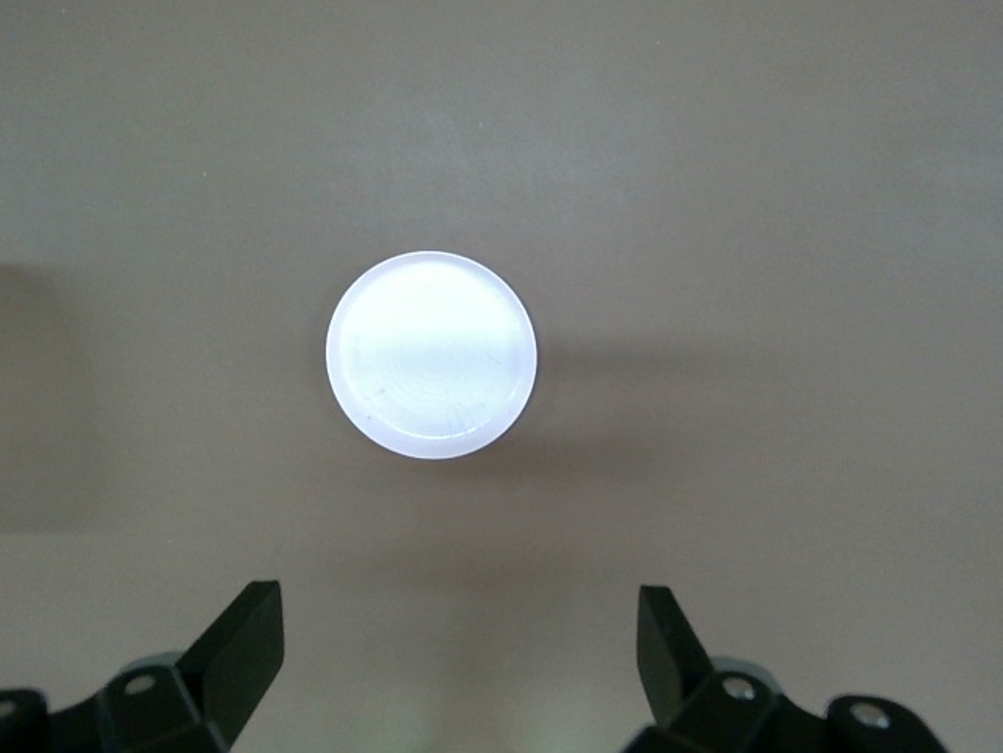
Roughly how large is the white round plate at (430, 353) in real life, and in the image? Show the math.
Actual size ≈ 18.5 cm
Edges: (384, 261), (478, 449)
Apparent size = √((478 − 384)² + (449 − 261)²) = 210 px
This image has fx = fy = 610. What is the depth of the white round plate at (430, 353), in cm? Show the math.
Depth = focal length × actual size / apparent size = 610 × 18.5 / 210 = 53.7 cm
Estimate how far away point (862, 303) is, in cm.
53.4
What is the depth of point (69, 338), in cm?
54.7
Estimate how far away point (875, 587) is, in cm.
58.6
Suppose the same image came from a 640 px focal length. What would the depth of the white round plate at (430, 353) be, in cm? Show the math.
Depth = focal length × actual size / apparent size = 640 × 18.5 / 210 = 56.4 cm
